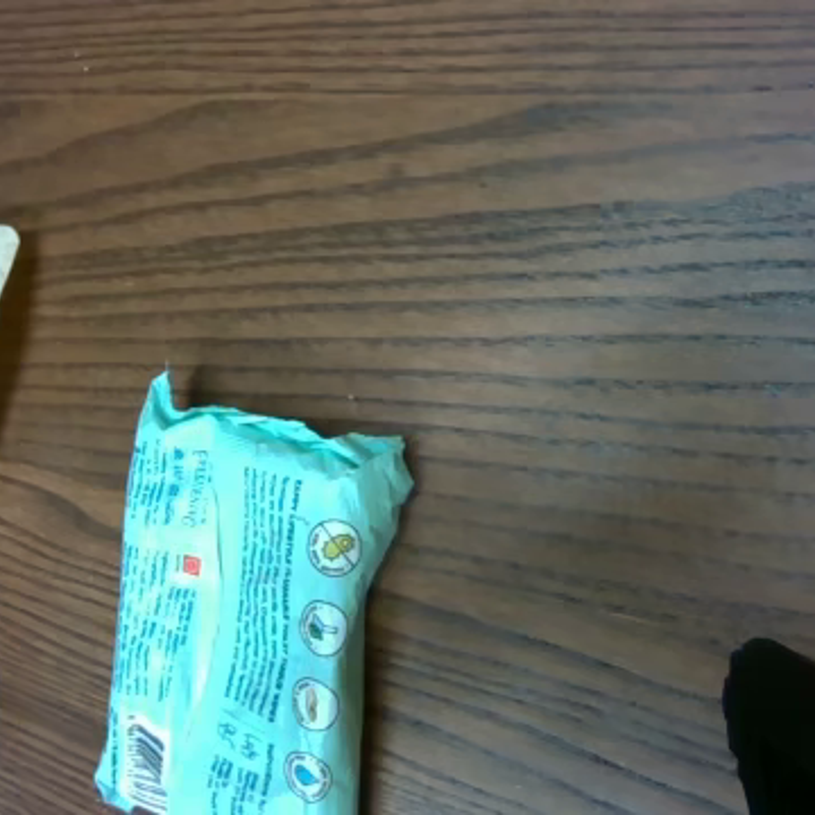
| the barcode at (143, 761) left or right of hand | left |
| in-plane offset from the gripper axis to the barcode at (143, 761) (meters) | left 0.06, down 0.09 |
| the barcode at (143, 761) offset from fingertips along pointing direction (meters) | 0.06 |
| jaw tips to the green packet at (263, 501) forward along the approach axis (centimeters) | 8 |
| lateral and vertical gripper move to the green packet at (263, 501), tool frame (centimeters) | left 3, down 2 |
